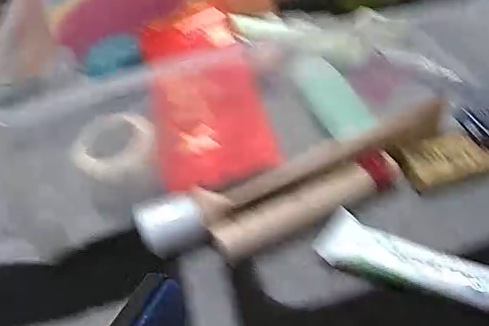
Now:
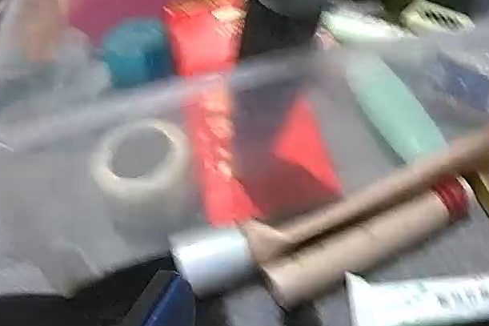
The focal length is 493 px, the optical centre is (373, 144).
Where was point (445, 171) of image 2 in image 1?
[370, 146]
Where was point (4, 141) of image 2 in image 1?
[2, 121]
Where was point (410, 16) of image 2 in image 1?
[356, 23]
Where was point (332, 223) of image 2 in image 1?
[268, 190]
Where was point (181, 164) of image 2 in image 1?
[148, 147]
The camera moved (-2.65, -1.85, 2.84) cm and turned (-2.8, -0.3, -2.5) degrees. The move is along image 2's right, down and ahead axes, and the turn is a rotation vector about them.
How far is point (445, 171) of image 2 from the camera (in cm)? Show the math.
Match in image 1: (370, 146)
Lens distortion: small
With the camera's turn undone = (370, 146) rotated by (2.8, 0.3, 2.5) degrees = (373, 122)
Disparity in x = 373 − 445 = -72 px
Pixels from centre = 373 − 373 = 0 px
Depth = (focal length × move right − pixels from centre × move ahead) / disparity = (493 × (-2.65) − 0 × 2.84) / (-72) = (-1306.45 − 0) / (-72) = -1306.45 / (-72) = 18.1 cm
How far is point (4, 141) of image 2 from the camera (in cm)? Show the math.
Match in image 1: (2, 121)
Lens distortion: too large to triangulate
Depth ≈ 10.2 cm
